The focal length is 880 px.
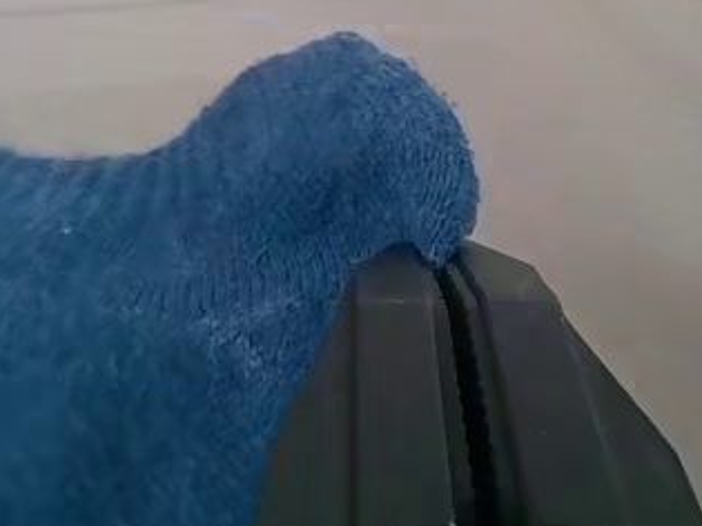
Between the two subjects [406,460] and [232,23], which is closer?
[406,460]

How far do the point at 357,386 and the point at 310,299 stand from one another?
39 millimetres

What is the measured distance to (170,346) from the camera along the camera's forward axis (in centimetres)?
11.5

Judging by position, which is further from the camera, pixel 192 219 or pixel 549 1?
pixel 549 1

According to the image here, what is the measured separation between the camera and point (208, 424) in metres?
0.106

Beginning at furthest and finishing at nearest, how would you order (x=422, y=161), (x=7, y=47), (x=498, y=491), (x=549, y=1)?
(x=549, y=1) → (x=7, y=47) → (x=422, y=161) → (x=498, y=491)

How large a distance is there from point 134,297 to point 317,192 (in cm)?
3.0

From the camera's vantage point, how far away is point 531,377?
71mm

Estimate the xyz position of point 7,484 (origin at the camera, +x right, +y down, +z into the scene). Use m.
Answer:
(-0.039, 0.025, 0.101)

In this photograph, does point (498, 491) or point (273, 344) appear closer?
point (498, 491)

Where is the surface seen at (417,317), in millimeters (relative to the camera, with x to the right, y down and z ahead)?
(6, 5, 78)

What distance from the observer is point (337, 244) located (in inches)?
4.28

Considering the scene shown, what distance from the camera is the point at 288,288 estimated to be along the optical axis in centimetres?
11.1

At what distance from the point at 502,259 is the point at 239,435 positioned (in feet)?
0.123

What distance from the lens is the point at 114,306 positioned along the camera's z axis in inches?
4.72

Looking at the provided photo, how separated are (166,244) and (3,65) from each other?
13.0 cm

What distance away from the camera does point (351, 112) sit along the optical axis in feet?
0.364

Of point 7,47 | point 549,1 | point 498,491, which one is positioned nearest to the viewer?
point 498,491

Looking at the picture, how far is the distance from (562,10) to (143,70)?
179mm

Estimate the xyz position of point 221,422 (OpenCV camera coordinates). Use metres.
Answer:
(-0.015, 0.019, 0.106)

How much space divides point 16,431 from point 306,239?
4.2cm

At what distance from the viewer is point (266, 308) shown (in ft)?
0.365

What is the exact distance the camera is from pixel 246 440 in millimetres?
103
